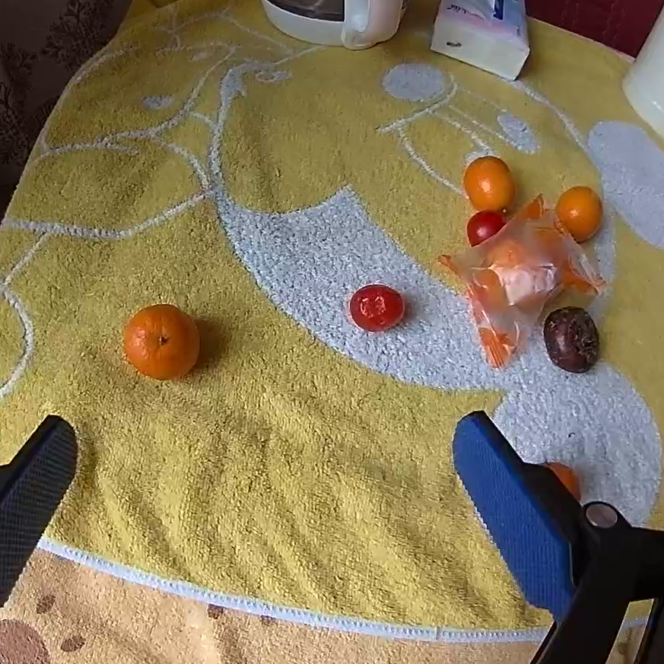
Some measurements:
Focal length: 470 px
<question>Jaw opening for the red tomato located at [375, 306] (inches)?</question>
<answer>1.2 in</answer>
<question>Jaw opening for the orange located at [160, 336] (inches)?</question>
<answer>1.6 in</answer>
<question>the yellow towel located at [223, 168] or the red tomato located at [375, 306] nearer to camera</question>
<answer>the red tomato</answer>
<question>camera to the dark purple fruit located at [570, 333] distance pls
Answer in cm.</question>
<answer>23.5 cm</answer>
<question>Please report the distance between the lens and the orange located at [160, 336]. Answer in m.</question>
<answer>0.230 m</answer>
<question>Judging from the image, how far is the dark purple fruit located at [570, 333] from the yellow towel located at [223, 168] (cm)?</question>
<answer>25.0 cm</answer>
